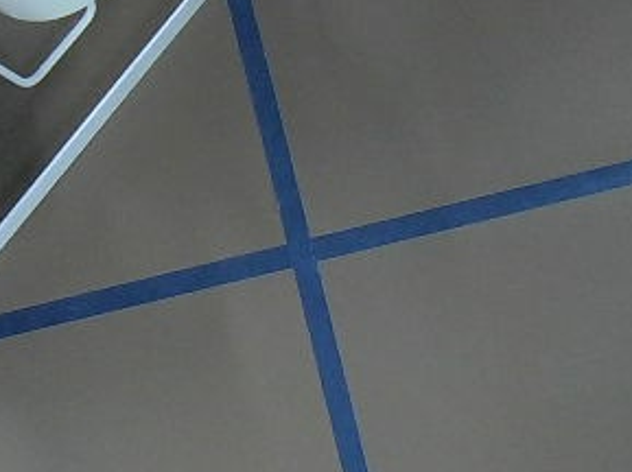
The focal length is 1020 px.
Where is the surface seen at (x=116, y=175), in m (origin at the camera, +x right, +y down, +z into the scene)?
(-0.080, -0.024, 0.422)

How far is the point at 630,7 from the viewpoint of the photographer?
0.42 meters

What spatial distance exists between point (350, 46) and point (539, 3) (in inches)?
3.12

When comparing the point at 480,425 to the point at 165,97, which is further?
the point at 165,97

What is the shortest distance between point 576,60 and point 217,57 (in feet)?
0.48

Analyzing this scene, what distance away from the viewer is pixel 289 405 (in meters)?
0.40

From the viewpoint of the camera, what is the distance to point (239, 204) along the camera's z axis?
0.42 metres

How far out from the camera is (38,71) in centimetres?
42.6

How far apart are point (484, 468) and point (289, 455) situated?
78mm

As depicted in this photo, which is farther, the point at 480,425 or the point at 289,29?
the point at 289,29

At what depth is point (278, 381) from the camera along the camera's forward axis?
0.41 meters

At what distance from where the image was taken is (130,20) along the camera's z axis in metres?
0.43

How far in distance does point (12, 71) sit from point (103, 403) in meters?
0.14

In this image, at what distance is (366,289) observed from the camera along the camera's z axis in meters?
0.41

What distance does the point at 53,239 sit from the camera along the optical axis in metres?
0.42

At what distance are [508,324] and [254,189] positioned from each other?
11.6cm

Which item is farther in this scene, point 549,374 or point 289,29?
point 289,29

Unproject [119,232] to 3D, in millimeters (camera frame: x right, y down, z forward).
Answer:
(-79, -1, 418)

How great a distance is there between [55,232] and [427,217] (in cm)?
15.0

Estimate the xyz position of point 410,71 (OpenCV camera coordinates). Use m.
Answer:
(0.039, -0.067, 0.423)

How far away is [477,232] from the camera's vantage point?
41.1 centimetres
